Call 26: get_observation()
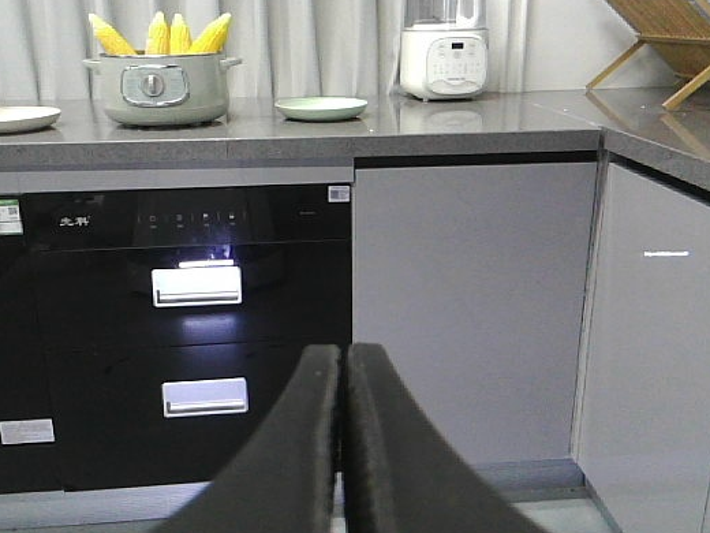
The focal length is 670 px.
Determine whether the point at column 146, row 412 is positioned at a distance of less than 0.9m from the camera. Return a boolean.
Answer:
False
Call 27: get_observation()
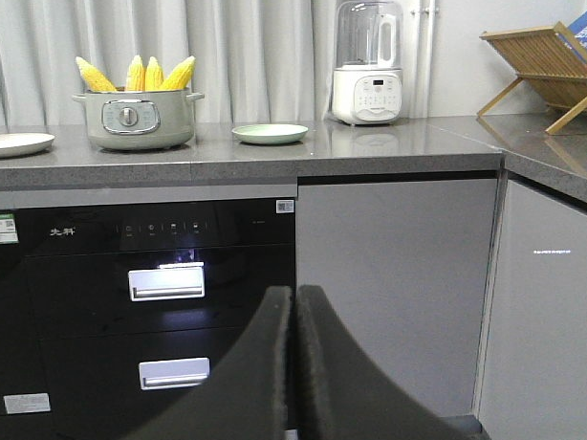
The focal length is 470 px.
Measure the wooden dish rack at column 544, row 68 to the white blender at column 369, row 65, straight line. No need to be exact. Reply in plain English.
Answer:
It's about 0.5m.
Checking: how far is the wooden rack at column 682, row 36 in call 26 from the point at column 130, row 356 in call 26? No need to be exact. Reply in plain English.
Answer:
Roughly 1.3m in a straight line.
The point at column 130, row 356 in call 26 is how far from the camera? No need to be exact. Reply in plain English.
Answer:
Somewhere near 1.3m.
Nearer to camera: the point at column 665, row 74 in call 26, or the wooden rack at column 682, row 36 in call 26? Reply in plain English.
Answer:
The closer one is the wooden rack at column 682, row 36 in call 26.
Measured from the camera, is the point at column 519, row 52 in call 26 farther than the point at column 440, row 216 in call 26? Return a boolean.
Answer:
True
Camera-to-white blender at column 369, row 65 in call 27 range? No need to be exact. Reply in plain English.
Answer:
It's 1.4m away.
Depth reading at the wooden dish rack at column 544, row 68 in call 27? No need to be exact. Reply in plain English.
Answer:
I'd estimate 1.3m.
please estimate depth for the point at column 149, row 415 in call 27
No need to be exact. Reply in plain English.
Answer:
Depth: 1.2m.
